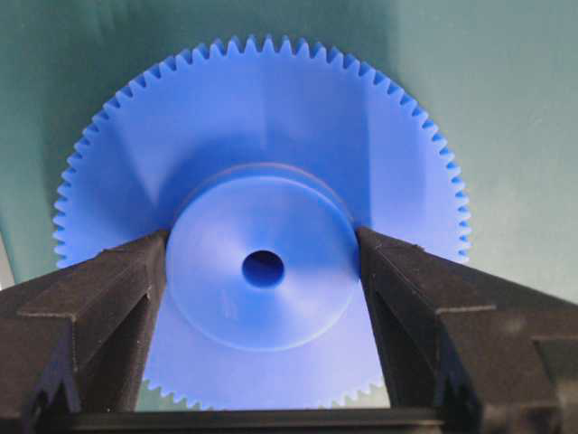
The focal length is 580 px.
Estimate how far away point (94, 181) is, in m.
0.17
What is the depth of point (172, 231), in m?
0.16
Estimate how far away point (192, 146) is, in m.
0.16
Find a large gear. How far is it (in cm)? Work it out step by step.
Pixel: (271, 136)
Edges: (57, 227), (468, 219)
Apparent size = sqrt((468 - 57)^2 + (227 - 219)^2) = 411 px
Actual size: about 12.4 cm
Distance from the camera = focal length * actual size / apparent size = 580 * 12.4 / 411 = 17.5 cm
